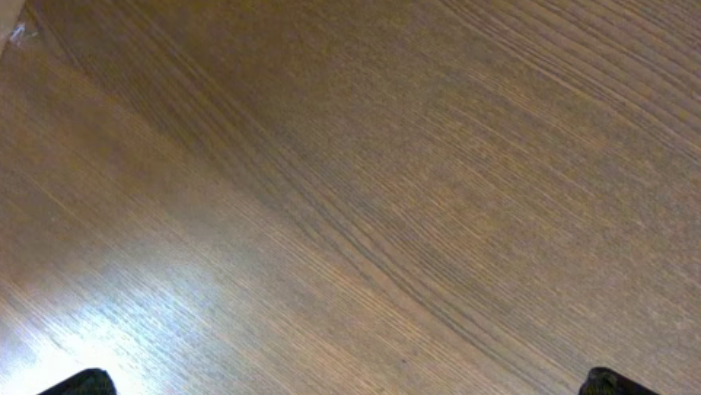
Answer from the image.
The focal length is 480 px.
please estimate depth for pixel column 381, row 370 ~0.316 meters
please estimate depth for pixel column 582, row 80 ~0.285 meters
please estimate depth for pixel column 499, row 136 ~0.297 meters
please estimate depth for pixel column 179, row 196 ~0.353 meters
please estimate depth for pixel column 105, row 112 ~0.368 meters
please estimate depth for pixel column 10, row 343 ~0.396 meters
